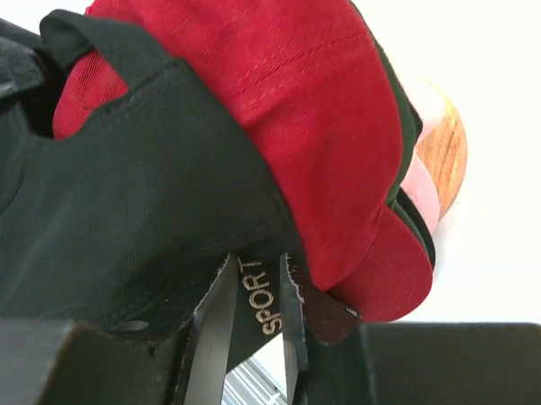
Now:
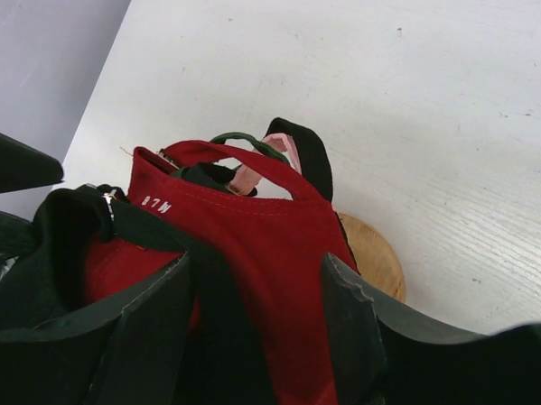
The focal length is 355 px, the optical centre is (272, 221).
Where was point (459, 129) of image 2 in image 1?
out of view
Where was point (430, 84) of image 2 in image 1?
out of view
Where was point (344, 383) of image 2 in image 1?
on the gripper
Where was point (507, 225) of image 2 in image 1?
out of view
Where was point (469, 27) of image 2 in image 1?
out of view
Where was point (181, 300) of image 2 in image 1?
on the gripper
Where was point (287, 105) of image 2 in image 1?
out of view
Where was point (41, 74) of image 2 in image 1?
hidden
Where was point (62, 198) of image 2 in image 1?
moved
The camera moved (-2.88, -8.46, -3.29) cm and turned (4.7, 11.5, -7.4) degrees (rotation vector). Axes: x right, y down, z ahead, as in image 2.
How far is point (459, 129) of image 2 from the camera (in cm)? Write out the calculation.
In image 1: out of view, so can't triangulate
Depth ≈ 32.4 cm
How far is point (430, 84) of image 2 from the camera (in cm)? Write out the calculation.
In image 1: out of view, so can't triangulate
Depth ≈ 34.2 cm
